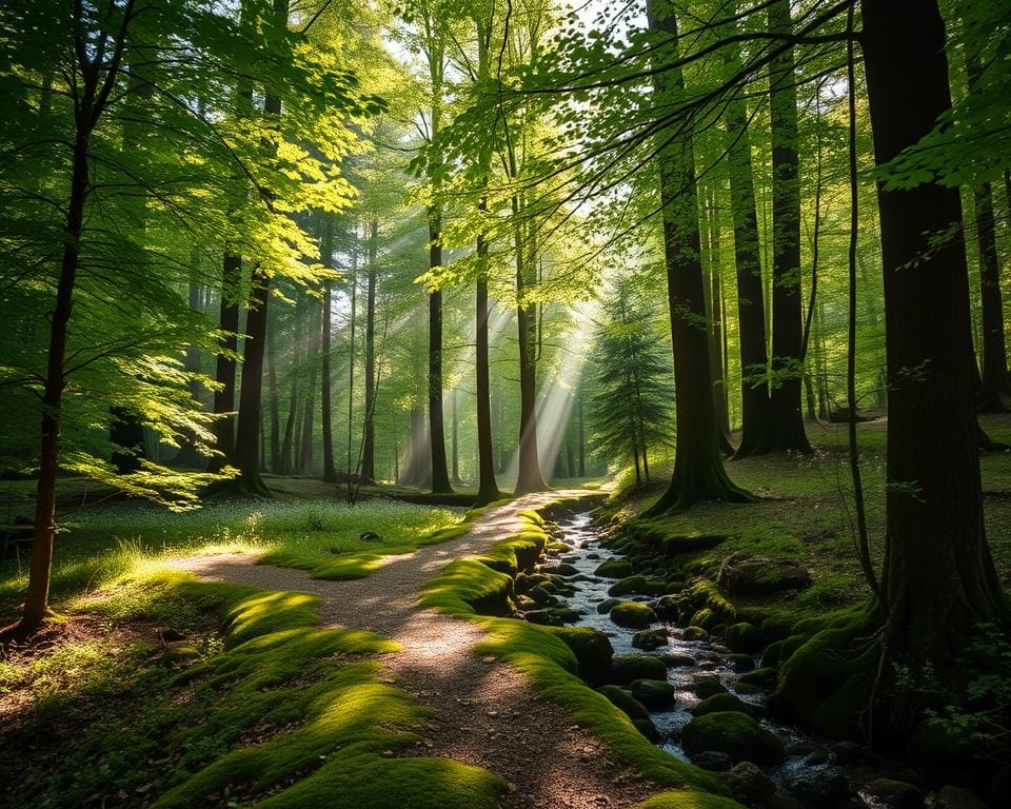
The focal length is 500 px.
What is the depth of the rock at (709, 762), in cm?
346.9
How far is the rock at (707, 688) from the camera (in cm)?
459.4
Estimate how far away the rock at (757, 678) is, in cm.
469.5
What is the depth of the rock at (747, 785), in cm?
308.8
